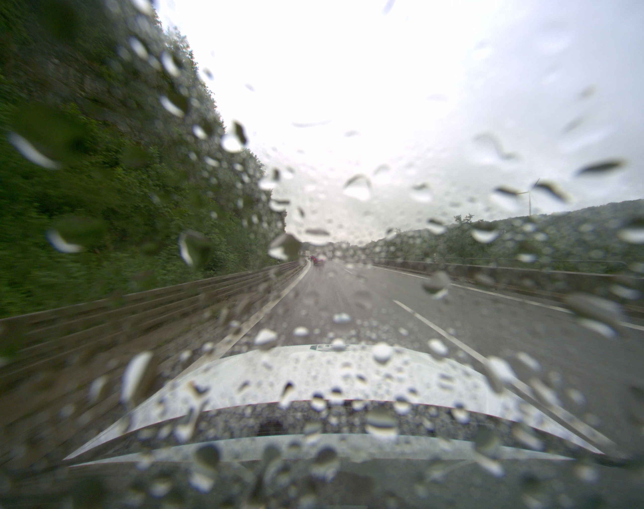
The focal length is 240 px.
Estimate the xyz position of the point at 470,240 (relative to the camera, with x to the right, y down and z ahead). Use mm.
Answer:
(18895, -1661, 31644)

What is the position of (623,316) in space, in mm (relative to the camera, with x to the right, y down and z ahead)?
(6894, 1460, 5591)

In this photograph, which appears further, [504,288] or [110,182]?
[504,288]

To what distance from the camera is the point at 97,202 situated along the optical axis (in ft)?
20.5

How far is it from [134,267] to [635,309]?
37.8 ft

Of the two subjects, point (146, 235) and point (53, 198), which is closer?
point (53, 198)

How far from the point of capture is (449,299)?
8055 mm

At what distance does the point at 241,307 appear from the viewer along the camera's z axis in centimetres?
689

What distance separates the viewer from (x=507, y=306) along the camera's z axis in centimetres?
681

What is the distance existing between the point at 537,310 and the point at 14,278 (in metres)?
10.6

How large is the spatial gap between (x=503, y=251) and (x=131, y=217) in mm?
37911

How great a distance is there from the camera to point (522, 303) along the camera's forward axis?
720cm

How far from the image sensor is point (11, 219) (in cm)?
385

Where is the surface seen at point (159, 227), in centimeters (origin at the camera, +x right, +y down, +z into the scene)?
(-590, -90, 849)

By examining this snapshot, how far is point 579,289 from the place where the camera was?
24.5 ft

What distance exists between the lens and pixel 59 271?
3948 mm

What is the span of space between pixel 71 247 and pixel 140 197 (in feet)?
12.8

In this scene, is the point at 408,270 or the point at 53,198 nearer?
the point at 53,198

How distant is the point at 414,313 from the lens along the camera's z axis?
6.19m

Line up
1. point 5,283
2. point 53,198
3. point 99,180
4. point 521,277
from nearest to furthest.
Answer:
point 5,283, point 53,198, point 99,180, point 521,277

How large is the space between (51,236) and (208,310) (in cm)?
305

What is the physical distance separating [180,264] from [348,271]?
17.0 meters

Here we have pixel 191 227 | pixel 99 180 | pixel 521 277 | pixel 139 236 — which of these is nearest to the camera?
pixel 99 180
